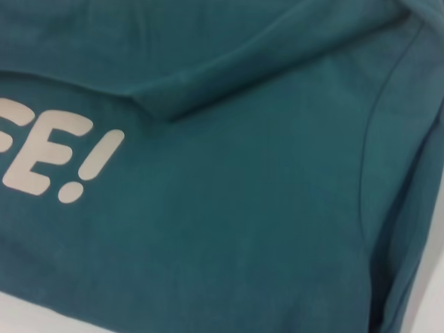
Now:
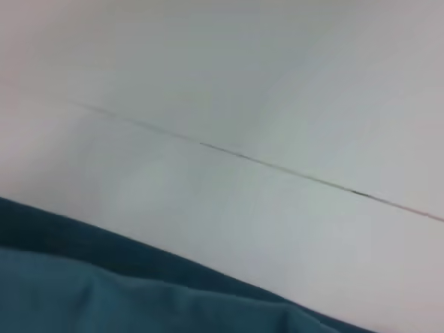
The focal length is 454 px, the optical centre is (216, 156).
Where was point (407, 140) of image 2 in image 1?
out of view
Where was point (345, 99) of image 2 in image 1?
out of view
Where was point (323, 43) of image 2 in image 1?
out of view
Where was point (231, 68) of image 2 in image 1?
out of view
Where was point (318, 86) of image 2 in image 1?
out of view
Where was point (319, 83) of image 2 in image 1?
out of view
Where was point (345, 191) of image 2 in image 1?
out of view
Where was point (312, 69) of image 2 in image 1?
out of view
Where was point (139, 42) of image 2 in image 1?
out of view
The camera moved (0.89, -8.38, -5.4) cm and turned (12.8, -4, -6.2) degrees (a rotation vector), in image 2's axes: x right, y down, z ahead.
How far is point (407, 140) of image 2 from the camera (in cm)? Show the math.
In image 1: out of view, so can't triangulate
Estimated depth ≈ 41.0 cm
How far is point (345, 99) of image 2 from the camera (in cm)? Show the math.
In image 1: out of view, so can't triangulate
Estimated depth ≈ 45.9 cm
